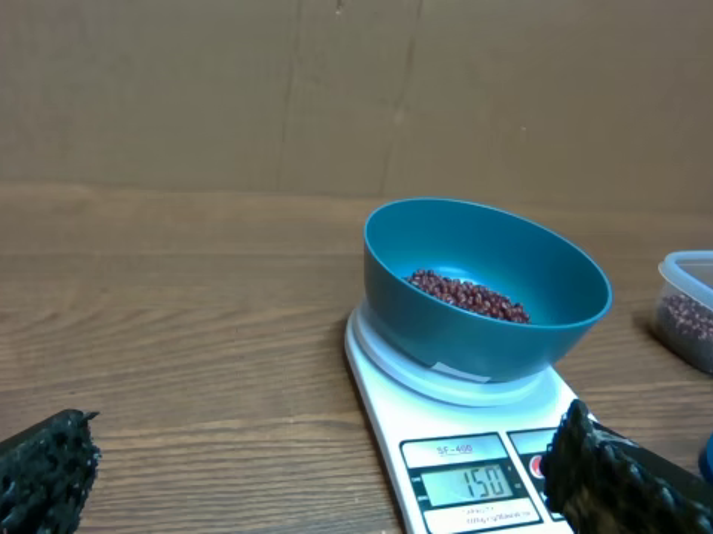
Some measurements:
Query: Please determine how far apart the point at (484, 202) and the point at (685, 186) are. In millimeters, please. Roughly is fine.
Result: From the point at (484, 202) to the point at (685, 186) it is 380 mm.
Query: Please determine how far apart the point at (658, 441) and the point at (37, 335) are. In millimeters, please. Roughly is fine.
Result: From the point at (658, 441) to the point at (37, 335) it is 451 mm.
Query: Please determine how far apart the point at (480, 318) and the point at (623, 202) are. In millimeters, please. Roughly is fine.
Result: From the point at (480, 318) to the point at (623, 202) it is 680 mm.
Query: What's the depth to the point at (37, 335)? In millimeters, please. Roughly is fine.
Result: In this image, the depth of the point at (37, 335) is roughly 328 mm.
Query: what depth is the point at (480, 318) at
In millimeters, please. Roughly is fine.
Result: The point at (480, 318) is at a depth of 264 mm.
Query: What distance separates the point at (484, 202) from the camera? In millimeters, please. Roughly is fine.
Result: The camera sees the point at (484, 202) at a depth of 735 mm.
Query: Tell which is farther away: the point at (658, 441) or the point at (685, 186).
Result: Of the point at (658, 441) and the point at (685, 186), the camera is farther from the point at (685, 186).
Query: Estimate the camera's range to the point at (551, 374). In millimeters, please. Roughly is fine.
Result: The point at (551, 374) is at a depth of 360 mm.
